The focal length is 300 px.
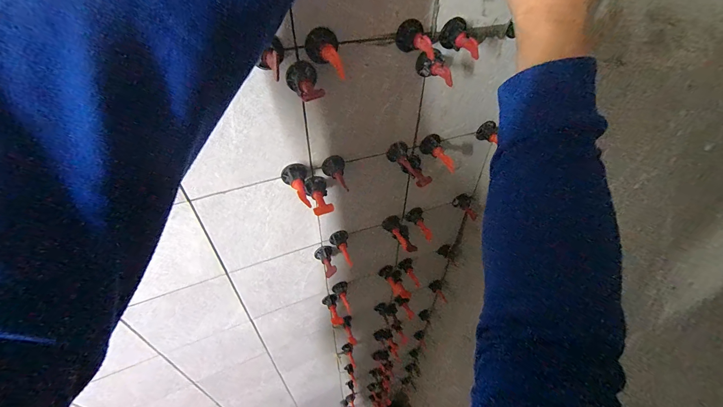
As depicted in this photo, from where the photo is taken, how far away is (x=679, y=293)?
0.334 metres

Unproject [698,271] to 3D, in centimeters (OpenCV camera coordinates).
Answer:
(34.7, 7.1, 31.4)

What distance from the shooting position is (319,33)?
29.8cm

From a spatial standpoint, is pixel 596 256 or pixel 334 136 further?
pixel 334 136

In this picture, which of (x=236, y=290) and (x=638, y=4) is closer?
(x=638, y=4)

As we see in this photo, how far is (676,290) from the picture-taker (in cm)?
33.5

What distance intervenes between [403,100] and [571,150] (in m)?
0.203

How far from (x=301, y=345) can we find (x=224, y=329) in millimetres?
234

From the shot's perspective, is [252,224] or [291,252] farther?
[291,252]

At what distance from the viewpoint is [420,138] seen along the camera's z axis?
43.9 centimetres

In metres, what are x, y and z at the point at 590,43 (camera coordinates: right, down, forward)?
(0.252, -0.176, 0.335)

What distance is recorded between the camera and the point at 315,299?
619mm

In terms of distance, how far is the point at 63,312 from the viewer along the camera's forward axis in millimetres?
141

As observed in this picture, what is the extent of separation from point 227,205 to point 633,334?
539 millimetres

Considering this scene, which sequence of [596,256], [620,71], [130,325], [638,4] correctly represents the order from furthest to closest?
[130,325], [620,71], [638,4], [596,256]

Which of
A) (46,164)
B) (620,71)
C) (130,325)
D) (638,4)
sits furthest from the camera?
(130,325)

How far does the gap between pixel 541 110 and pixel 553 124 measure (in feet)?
0.050

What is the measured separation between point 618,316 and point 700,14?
0.267 metres

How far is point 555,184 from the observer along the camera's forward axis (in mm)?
251

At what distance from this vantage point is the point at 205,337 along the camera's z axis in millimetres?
542

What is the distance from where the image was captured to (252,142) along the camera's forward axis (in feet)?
1.135

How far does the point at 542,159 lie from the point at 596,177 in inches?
1.57

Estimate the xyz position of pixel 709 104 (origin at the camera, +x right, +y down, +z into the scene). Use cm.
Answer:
(31.1, -8.8, 27.2)
